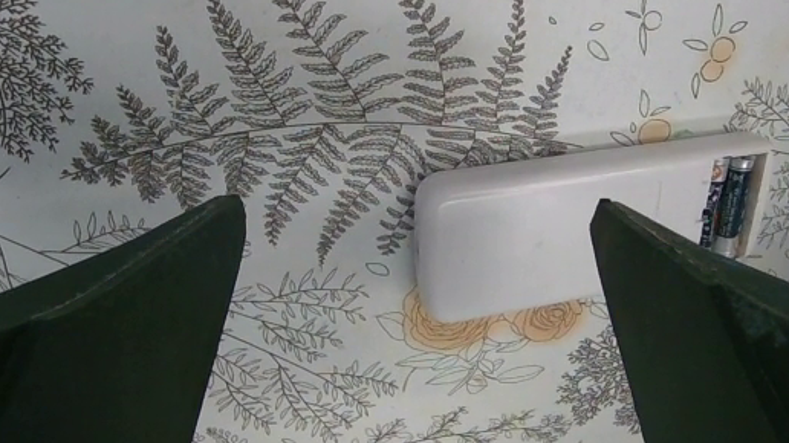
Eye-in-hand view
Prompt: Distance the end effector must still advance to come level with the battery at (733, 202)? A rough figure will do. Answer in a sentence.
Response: Along the gripper's pointing direction, the battery at (733, 202) lies ahead of the fingertips by 4cm.

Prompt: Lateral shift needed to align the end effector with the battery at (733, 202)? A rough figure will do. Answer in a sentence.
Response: The lateral offset of the battery at (733, 202) from the gripper fingertips is 12cm right.

